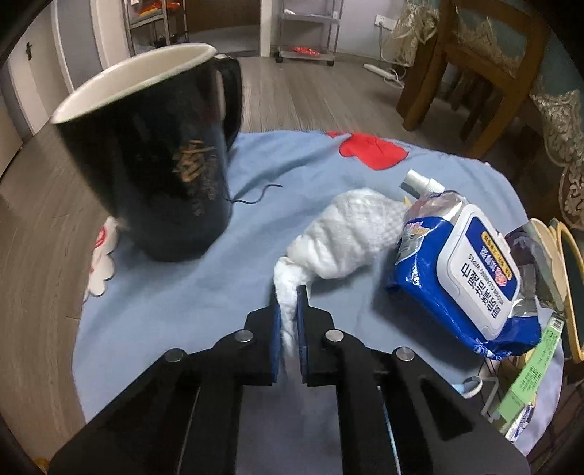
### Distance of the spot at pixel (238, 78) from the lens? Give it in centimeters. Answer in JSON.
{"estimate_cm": 12.1}

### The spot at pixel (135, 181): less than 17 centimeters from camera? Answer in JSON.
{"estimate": true}

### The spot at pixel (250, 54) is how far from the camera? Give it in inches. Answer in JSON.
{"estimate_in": 44.3}

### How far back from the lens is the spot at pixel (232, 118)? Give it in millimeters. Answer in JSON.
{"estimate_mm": 149}

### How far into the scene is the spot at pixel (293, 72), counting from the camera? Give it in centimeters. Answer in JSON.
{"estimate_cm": 91.5}

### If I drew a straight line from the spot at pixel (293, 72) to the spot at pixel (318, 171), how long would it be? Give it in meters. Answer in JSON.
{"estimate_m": 1.084}

